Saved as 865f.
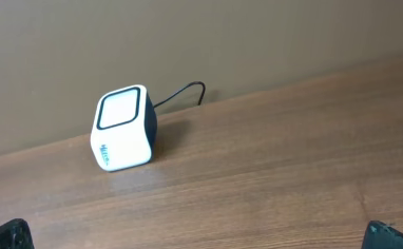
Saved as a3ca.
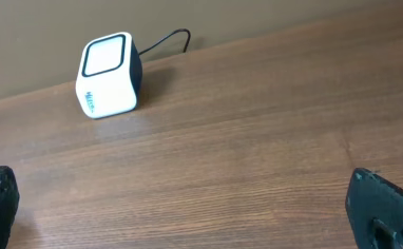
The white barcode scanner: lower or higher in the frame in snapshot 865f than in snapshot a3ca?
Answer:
lower
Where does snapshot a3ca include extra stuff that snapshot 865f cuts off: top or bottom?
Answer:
bottom
